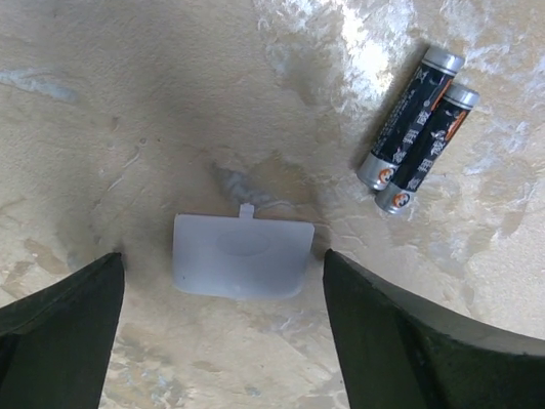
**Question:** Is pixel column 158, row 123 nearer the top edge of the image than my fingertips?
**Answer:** Yes.

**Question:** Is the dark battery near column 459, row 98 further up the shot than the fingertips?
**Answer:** Yes.

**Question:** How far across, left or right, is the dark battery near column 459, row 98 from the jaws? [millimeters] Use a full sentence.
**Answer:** The left/right gap between the gripper fingers and the dark battery near column 459, row 98 measures 66 mm to the right.

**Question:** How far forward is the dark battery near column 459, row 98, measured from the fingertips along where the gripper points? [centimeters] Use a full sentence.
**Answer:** The approach depth from the fingertips to the dark battery near column 459, row 98 is about 1.2 cm.

